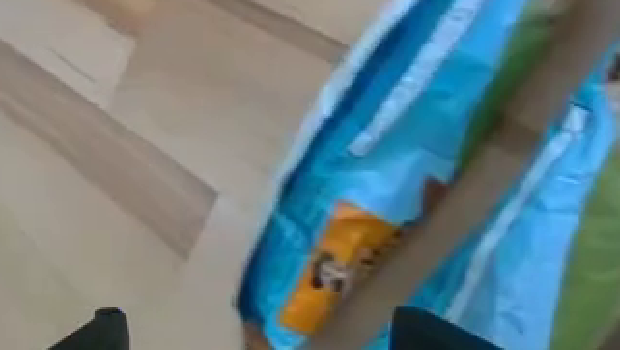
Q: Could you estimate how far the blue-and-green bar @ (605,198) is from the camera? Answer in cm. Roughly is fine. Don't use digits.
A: eleven centimetres
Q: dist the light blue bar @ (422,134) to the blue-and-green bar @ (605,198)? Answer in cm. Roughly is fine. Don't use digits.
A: four centimetres
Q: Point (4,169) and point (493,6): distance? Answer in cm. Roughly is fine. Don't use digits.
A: eighteen centimetres
